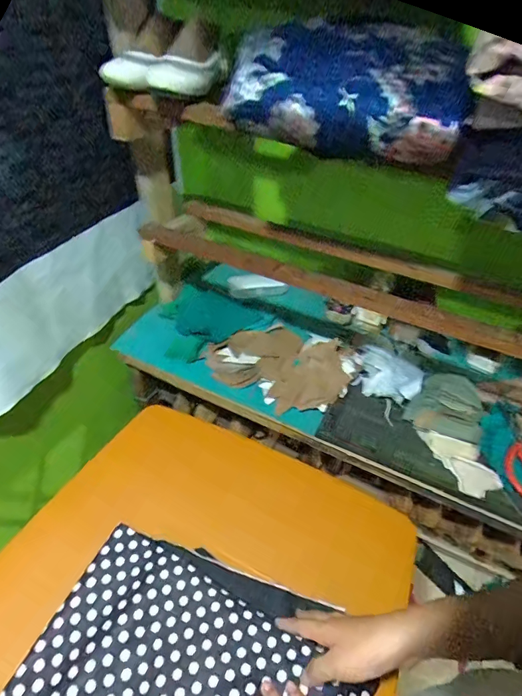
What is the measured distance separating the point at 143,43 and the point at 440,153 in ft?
1.78

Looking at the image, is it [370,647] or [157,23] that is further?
[157,23]

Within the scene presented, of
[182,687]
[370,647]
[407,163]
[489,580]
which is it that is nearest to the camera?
[370,647]

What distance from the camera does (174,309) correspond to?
39.68 inches

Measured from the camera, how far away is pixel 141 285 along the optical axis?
1.02 m

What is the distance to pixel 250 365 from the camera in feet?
2.91

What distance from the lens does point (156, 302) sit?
104.4cm

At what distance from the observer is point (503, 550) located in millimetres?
834

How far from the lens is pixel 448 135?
0.45m

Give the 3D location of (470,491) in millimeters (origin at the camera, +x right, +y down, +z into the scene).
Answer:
(359, 245, 695)

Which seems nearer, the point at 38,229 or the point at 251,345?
the point at 38,229

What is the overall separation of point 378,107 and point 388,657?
56.0 cm

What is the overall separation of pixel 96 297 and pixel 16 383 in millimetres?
249

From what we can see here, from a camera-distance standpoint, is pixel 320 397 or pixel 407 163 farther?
pixel 320 397

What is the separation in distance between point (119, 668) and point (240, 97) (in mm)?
678

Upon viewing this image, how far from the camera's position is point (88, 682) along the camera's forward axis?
0.42 metres

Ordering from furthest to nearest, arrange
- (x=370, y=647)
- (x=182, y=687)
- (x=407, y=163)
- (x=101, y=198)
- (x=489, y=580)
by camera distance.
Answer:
1. (x=489, y=580)
2. (x=101, y=198)
3. (x=407, y=163)
4. (x=182, y=687)
5. (x=370, y=647)

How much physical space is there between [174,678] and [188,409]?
0.66 metres

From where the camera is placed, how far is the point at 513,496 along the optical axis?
683 millimetres

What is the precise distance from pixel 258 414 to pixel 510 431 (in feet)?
1.54

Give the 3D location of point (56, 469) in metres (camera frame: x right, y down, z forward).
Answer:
(-0.499, 0.295, 0.989)

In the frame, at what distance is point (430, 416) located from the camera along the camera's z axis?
76.9 cm

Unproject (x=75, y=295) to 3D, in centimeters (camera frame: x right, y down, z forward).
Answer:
(-39.9, -11.3, 87.2)
